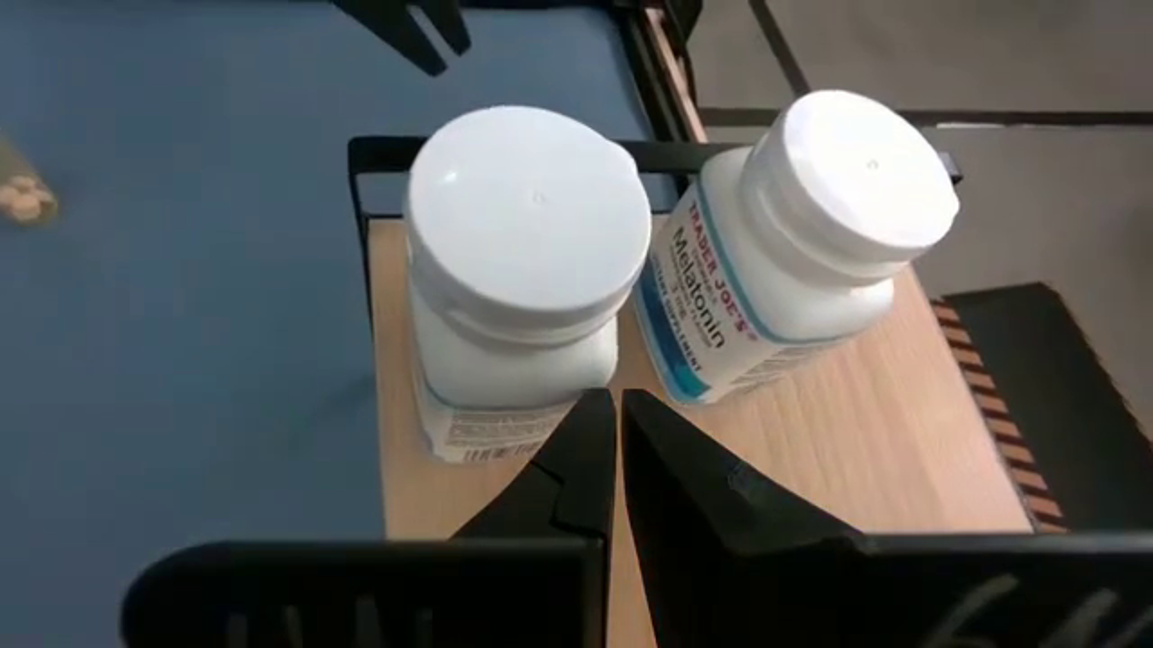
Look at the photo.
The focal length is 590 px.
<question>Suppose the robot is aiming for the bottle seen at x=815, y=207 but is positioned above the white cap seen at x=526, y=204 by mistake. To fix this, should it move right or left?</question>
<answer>Right</answer>
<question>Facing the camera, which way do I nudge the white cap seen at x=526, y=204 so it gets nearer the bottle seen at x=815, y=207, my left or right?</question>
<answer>Left</answer>
